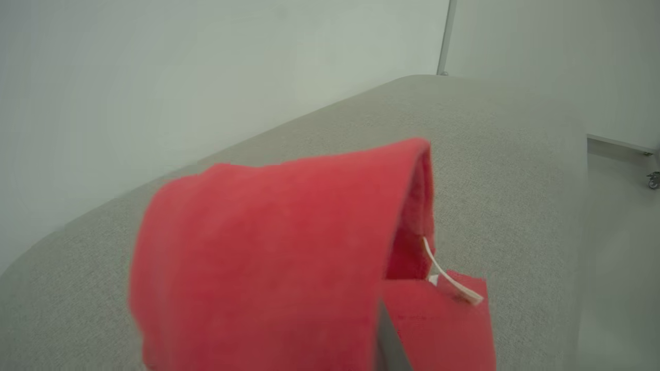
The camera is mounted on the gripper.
**Question:** How much further from the camera does the surface at <295, 19> appear to be than the surface at <489, 242> (m)? Digits only.
**Answer:** 0.256

**Question:** How much further from the camera does the surface at <368, 74> appear to be than the surface at <266, 91> (m)? Digits only.
**Answer:** 0.175

**Question:** How much further from the camera does the surface at <500, 252> appear to be than the surface at <107, 301> (m)? Digits only.
**Answer:** 0.051

**Question:** How far does the surface at <94, 114> lie from the point of view of this shot (m)? Digits only.
**Answer:** 0.331

**Question:** From the surface at <107, 301>, how far is the surface at <94, 114> (m)? Digits only.
**Answer:** 0.287

**Question:** distance from the surface at <368, 74> to the surface at <489, 242> (m)? Digits only.
**Answer:** 0.560

**Question:** How far is the surface at <295, 19> from the surface at <500, 252> (m)? Digits only.
**Answer:** 0.498

